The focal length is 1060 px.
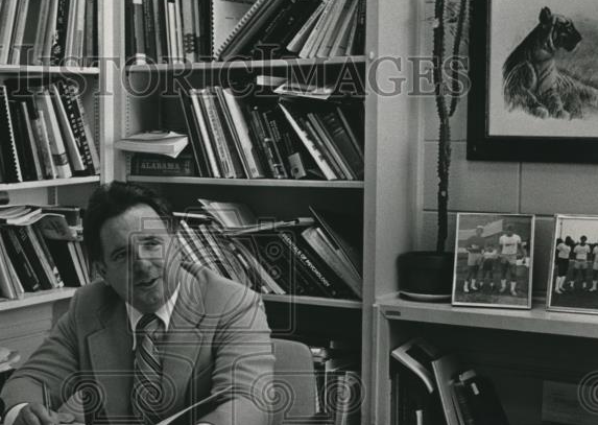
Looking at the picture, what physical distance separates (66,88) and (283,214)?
85 cm

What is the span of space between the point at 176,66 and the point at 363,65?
2.13 ft

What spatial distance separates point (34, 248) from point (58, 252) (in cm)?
15

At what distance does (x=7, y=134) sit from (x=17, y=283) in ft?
1.53

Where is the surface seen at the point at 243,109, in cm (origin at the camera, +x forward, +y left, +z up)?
(345, 18, 34)

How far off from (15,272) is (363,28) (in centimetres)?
132

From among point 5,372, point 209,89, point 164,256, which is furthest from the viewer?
point 209,89

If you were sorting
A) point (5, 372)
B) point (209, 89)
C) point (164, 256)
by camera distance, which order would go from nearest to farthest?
point (164, 256) < point (5, 372) < point (209, 89)

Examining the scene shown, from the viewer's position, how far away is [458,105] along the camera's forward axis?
3.30 metres

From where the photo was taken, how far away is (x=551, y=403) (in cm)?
321

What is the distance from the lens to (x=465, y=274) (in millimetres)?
3092

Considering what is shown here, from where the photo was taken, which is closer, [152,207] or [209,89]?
[152,207]

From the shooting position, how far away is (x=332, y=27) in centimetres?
331

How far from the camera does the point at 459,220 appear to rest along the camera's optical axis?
3169 mm

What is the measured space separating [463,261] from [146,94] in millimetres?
1330

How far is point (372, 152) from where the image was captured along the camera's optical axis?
314 cm

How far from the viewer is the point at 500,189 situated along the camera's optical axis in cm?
327

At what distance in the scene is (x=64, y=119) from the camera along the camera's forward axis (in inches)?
135

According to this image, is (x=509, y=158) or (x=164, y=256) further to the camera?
(x=509, y=158)

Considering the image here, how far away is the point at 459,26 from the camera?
3177 millimetres

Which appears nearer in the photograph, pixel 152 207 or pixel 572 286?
pixel 152 207

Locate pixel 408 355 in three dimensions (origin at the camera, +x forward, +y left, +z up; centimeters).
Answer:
(314, -32, -42)

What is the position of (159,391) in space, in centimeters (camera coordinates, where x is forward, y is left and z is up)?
(236, 32, -40)
